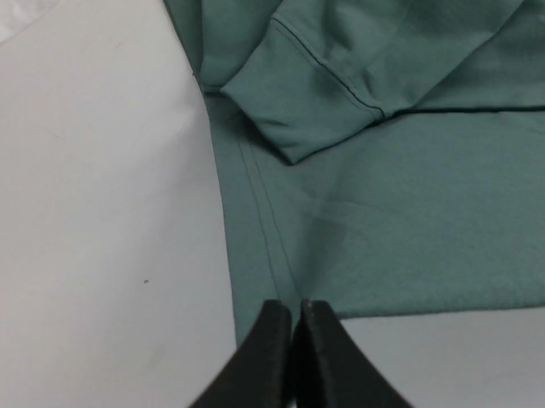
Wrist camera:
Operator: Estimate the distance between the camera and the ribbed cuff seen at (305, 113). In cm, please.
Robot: 31.7 cm
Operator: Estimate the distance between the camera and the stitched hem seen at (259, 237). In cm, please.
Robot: 32.3 cm
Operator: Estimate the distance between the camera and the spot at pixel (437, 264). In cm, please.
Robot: 28.7 cm
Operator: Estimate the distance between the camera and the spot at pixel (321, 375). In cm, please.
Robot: 8.3 cm
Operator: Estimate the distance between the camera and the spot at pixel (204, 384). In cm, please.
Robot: 32.7 cm
